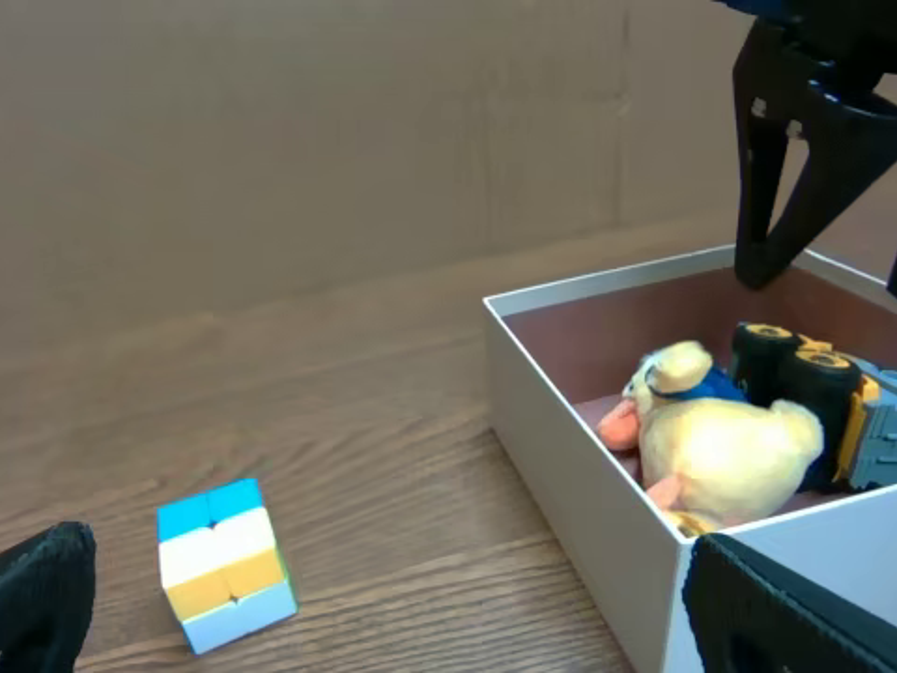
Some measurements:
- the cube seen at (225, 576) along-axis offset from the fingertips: 4.6 inches
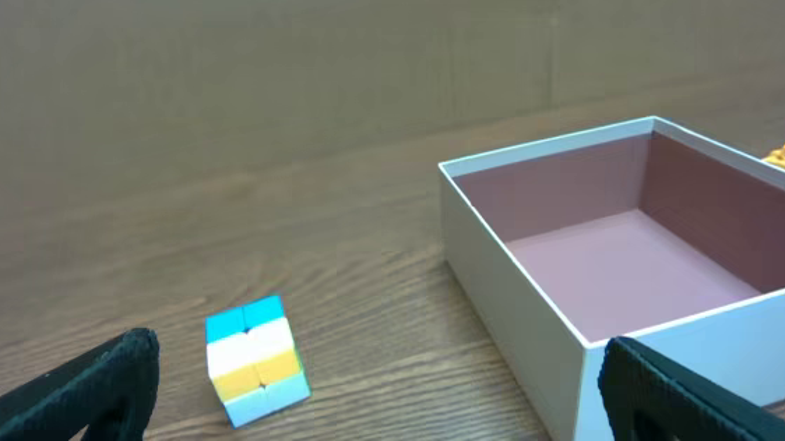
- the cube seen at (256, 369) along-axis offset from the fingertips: 4.6 inches
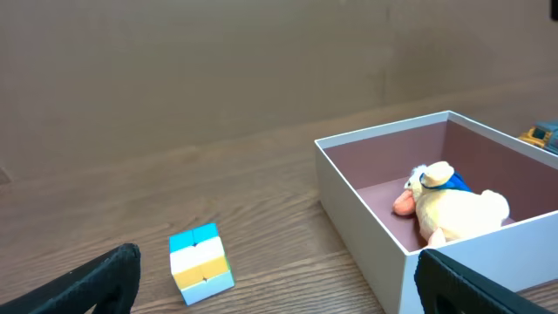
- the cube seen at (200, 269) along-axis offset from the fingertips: 4.6 inches
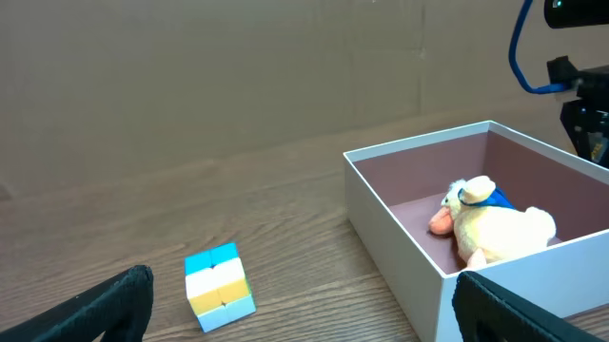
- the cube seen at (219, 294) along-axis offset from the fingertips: 4.6 inches
